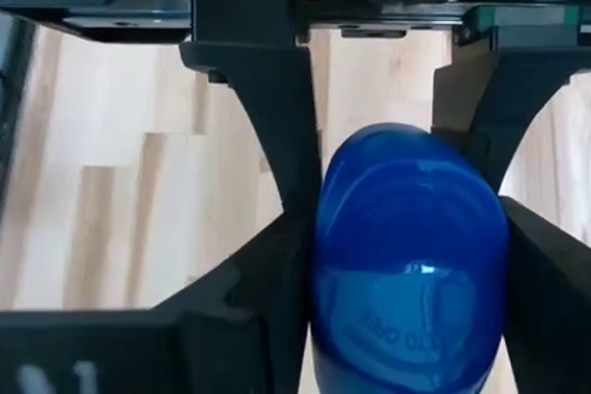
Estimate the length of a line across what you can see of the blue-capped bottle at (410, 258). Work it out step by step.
Physical size ≈ 3.5 cm
Edges: (314, 258), (505, 258)
Apparent size = 505 - 314 = 191 px
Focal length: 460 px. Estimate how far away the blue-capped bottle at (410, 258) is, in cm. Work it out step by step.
Depth = focal length × physical size / apparent size = 460 × 3.5 / 191 = 8.4 cm
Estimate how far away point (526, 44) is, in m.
0.105
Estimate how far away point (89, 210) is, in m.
0.314
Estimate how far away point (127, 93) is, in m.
0.329
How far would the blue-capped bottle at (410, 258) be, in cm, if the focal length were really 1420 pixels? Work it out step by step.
Depth = focal length × physical size / apparent size = 1420 × 3.5 / 191 = 26.0 cm
